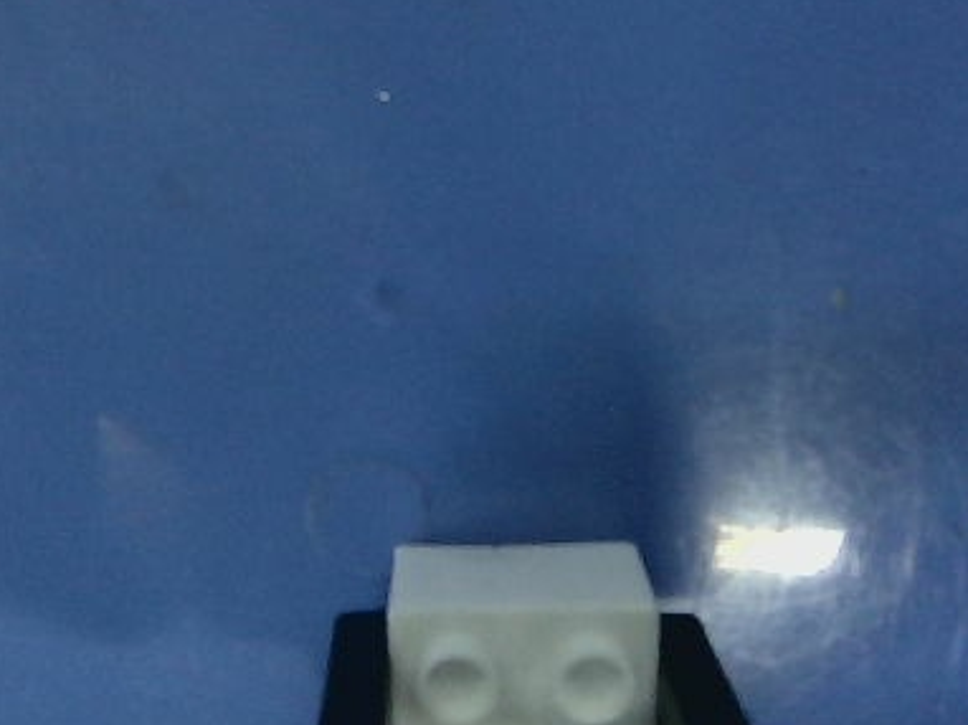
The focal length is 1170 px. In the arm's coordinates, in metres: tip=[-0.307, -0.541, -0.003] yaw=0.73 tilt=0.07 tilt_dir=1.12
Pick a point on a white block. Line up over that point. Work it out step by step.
White block: pixel (523, 642)
Where the gripper would land: (528, 674)
Offset right in the image ≈ -0.003 m
Offset up in the image ≈ 0.012 m
Image right, in the arm's axes = (cos(yaw), sin(yaw)) = (cos(0.73), sin(0.73)) = (0.745, 0.667)
Image up, in the arm's axes = (-sin(yaw), cos(yaw)) = (-0.667, 0.745)
Move = offset right × image right + offset up × image up = -0.003 × (0.745, 0.667) + 0.012 × (-0.667, 0.745) = (-0.010, 0.007) m
Target = tip + move = (-0.307, -0.541) + (-0.010, 0.007) = (-0.317, -0.534) m
Length of the move = √((-0.010)² + 0.007²) = 0.012 m
Lined up to begin with (within 0.02 m)? 0.012 < 0.02, so yes
